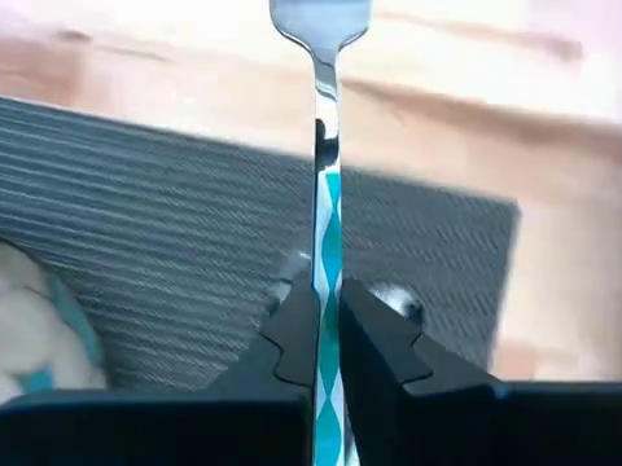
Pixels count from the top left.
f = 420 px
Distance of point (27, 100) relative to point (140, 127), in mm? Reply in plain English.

approx 72 millimetres

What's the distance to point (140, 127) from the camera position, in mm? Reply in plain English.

249 millimetres or so.

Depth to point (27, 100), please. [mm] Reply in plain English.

Close to 249 millimetres.

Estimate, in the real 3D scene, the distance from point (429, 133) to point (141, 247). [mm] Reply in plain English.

The distance is about 182 millimetres.

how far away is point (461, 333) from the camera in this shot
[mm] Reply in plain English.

Its depth is about 244 millimetres.

